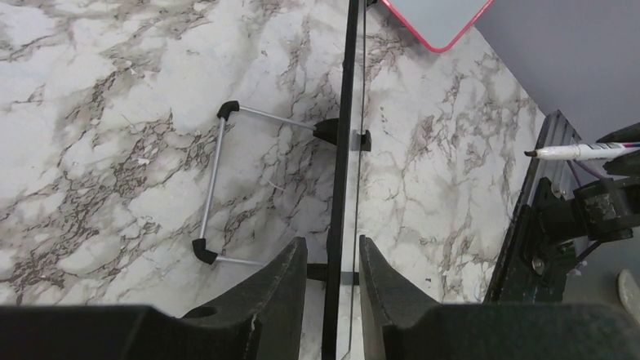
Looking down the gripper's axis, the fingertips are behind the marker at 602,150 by 76 mm.
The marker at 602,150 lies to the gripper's right.
